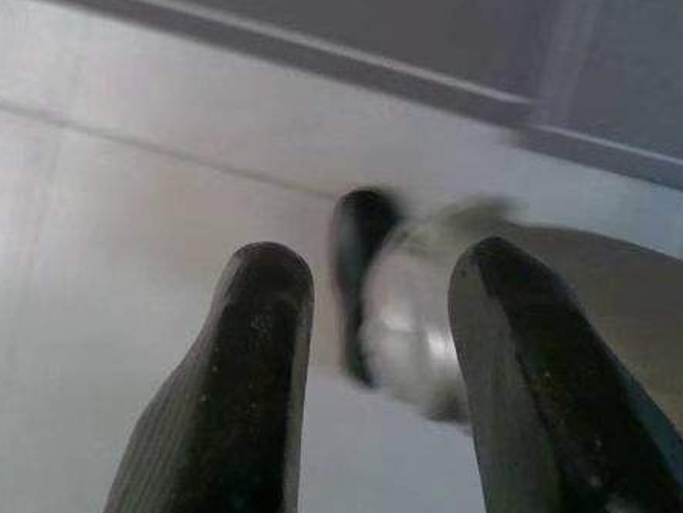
Range to pixel (72,34)? Round it. Answer: 59 cm
Range to pixel (254,321)? Round it. Answer: 7 cm
Range to pixel (224,9)? Round it. Answer: 57 cm
Range to pixel (679,455)? Round it. Answer: 6 cm
Range to pixel (277,249)? Round it. Answer: 9 cm
Range to pixel (607,3)? Round it. Answer: 55 cm
